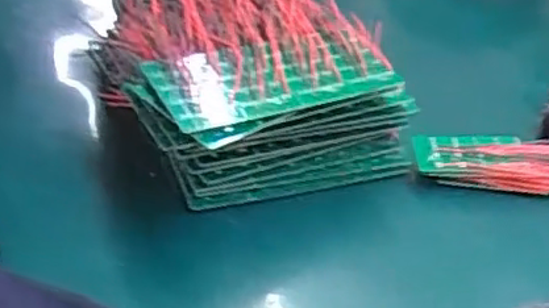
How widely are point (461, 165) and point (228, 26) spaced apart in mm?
238

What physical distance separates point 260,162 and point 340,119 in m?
0.075

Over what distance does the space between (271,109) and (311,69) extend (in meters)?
0.066

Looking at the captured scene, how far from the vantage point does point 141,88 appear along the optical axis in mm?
629

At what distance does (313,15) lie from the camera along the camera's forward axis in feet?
2.376

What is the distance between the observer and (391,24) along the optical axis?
3.940ft

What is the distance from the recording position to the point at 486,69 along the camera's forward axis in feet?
3.921

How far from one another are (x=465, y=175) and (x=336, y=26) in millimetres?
176

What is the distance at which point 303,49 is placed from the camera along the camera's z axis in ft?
2.228

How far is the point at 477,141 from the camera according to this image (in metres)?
0.706

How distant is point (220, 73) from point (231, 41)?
0.121 feet

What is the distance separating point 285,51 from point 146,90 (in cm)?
12.2

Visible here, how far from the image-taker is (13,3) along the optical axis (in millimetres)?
938

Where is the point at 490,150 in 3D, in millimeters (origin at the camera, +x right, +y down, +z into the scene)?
(191, -2, 689)

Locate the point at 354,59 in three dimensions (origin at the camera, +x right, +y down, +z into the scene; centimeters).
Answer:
(6.8, -8.0, 67.3)

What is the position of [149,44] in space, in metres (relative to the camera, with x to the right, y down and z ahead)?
(-0.105, -0.094, 0.693)

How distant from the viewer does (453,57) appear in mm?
1206

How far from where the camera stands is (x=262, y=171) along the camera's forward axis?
0.664m
